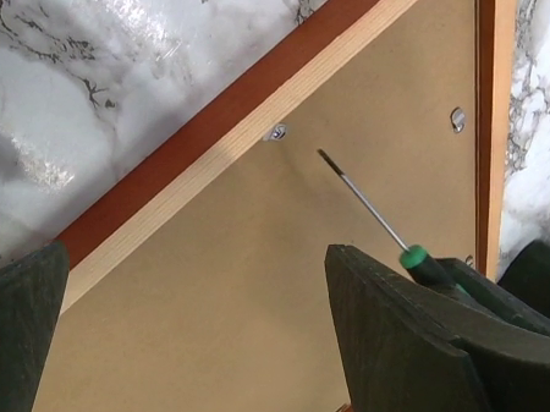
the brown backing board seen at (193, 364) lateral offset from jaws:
0.8 centimeters left
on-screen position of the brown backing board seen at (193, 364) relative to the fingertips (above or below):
below
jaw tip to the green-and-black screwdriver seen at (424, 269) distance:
8.2 centimeters
